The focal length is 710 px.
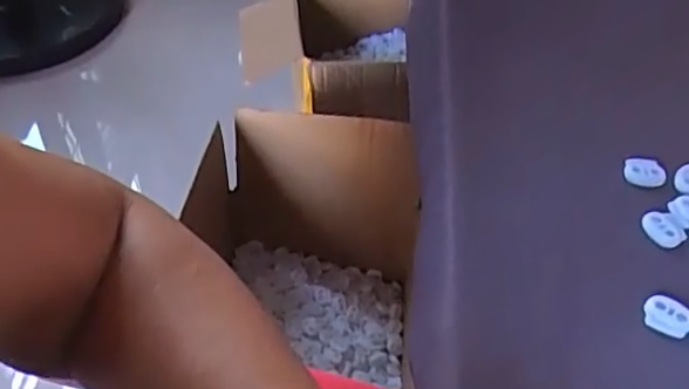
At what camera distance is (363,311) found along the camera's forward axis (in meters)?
0.890

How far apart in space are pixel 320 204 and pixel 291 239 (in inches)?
3.25

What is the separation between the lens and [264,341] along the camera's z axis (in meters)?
0.282

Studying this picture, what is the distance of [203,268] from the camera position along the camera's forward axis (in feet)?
1.001

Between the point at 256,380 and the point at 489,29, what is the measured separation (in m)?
0.393

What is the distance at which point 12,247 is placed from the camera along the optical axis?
254 millimetres

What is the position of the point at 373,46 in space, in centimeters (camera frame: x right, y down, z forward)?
(5.0, -25.8, 123.2)

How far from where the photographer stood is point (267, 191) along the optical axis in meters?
0.863

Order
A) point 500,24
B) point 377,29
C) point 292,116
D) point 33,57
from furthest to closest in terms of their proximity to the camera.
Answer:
point 33,57, point 377,29, point 292,116, point 500,24

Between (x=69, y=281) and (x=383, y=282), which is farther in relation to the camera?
(x=383, y=282)

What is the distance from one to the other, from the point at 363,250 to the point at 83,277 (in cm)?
66.7

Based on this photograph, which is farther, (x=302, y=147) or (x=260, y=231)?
(x=260, y=231)

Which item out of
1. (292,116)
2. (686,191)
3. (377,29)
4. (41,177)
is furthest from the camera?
(377,29)

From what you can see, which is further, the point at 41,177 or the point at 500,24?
the point at 500,24

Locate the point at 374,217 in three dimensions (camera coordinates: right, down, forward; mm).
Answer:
(37, 29, 890)

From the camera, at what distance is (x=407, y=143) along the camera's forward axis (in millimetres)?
798

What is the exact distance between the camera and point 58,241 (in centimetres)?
27.1

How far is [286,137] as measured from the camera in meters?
0.802

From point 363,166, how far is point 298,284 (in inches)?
6.82

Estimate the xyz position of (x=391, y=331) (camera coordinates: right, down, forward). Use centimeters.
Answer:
(5.9, 17.0, 88.6)

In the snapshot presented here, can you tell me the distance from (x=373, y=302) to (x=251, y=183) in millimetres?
219

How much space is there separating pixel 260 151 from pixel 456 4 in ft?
1.067

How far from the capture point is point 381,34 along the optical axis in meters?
1.215
